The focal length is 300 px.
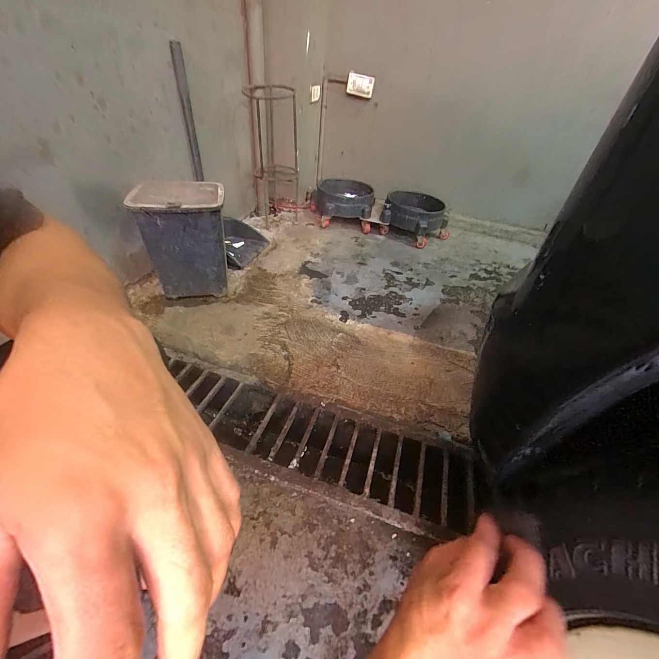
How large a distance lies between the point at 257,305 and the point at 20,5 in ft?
2.508

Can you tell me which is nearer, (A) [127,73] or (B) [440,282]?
(A) [127,73]

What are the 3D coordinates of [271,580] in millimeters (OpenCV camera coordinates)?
(-91, 393, 468)

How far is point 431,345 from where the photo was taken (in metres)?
0.911

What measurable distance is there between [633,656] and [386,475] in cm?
62.3

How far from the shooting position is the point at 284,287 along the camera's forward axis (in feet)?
3.488

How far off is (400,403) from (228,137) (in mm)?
1225

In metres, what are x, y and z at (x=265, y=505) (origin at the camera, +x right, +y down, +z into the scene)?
(-0.118, 0.323, 0.547)

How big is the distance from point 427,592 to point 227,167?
1503 mm

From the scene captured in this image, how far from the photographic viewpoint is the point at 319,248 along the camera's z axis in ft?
4.345

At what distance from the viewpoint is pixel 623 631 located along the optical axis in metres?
0.198

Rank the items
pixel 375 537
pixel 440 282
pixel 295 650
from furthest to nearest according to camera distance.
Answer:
pixel 440 282
pixel 375 537
pixel 295 650

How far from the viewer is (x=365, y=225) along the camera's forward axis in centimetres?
145.8

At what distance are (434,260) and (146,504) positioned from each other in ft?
4.431

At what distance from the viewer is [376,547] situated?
20.24 inches

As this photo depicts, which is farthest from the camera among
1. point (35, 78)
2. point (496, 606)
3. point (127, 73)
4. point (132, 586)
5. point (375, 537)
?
point (127, 73)

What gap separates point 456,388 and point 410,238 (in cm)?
85.6

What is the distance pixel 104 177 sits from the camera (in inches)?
31.17

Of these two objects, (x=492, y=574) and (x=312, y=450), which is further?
(x=312, y=450)

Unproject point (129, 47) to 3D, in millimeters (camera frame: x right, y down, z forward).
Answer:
(-518, -730, 772)

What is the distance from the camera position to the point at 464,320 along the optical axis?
1030mm

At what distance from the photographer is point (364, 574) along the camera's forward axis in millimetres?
483

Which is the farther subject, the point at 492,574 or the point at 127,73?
the point at 127,73
